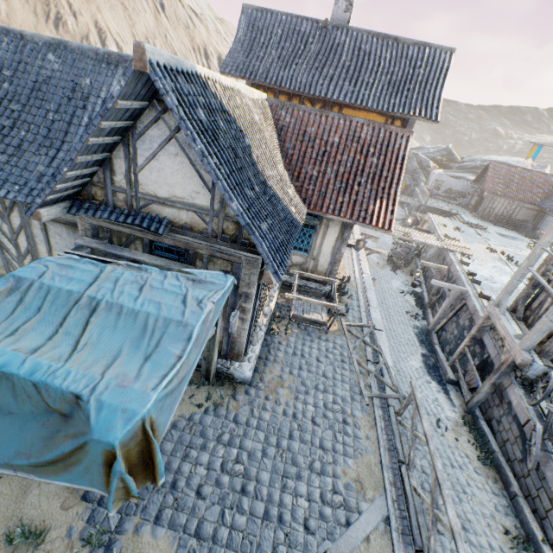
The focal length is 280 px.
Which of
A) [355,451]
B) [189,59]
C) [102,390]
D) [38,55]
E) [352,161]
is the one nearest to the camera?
[102,390]

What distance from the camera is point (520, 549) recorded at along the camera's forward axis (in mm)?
6453

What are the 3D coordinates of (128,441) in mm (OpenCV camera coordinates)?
(-1550, 1731, 2893)

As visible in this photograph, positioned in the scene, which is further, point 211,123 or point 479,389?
point 479,389

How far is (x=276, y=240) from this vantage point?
5566mm

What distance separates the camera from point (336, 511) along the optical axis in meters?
5.16

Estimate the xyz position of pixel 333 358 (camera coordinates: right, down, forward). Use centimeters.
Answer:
(177, 251, 852)

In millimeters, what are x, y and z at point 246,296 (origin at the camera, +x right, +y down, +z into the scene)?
(-658, 448, 6102)

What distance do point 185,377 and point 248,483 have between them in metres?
2.90

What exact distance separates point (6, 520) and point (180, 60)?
7695mm

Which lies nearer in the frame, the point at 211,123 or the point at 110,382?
the point at 110,382

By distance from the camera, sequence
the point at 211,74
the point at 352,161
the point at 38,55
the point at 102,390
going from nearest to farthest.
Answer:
the point at 102,390 < the point at 211,74 < the point at 38,55 < the point at 352,161

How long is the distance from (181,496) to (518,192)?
40.5 meters

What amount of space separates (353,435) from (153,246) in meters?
6.27

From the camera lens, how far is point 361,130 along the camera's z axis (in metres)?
10.1

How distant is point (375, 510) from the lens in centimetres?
529

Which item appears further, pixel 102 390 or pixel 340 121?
pixel 340 121

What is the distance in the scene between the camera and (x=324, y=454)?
5992mm

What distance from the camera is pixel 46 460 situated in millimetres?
2994

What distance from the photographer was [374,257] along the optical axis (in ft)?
80.7

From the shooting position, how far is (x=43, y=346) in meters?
3.42

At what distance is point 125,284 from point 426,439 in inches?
251

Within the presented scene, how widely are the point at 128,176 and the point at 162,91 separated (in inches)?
85.0
